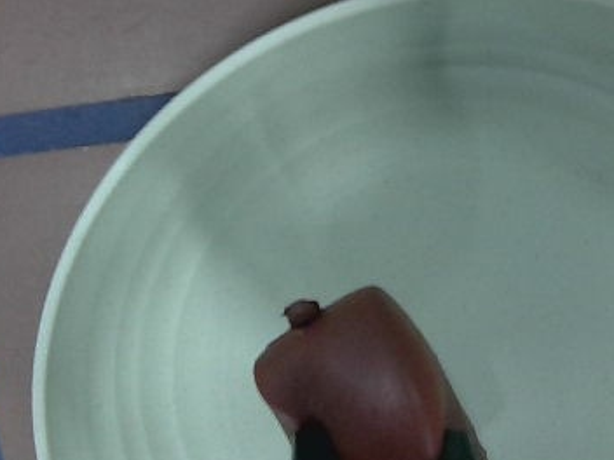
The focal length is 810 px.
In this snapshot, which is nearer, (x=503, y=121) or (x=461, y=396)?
(x=503, y=121)

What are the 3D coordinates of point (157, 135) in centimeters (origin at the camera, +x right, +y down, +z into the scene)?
(-3.1, -2.0, 16.6)

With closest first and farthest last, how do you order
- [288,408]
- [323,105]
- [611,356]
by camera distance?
[288,408]
[323,105]
[611,356]

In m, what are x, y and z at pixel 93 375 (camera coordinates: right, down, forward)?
(-0.050, 0.034, 0.191)

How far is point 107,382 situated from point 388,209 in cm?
7.8

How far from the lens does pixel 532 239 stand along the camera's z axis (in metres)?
0.195

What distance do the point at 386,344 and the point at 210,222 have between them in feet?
0.189

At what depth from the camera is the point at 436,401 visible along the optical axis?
150 mm

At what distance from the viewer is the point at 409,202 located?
0.632 feet

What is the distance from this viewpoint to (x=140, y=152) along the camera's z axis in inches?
6.57

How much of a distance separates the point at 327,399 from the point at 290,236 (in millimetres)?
52

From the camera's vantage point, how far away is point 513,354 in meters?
0.203

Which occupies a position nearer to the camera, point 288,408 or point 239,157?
point 288,408

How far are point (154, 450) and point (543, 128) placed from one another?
12.3 centimetres

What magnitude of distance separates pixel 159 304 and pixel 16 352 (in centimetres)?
4.5

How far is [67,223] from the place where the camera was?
20.1 centimetres

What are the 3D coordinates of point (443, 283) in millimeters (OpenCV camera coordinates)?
(33, 13, 198)

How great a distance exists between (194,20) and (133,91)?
0.022 m

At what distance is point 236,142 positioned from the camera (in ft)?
0.591

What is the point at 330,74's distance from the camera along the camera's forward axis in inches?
6.85

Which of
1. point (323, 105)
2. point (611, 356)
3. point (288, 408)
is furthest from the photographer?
point (611, 356)

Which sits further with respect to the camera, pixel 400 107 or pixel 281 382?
pixel 400 107

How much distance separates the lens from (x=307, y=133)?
0.603ft
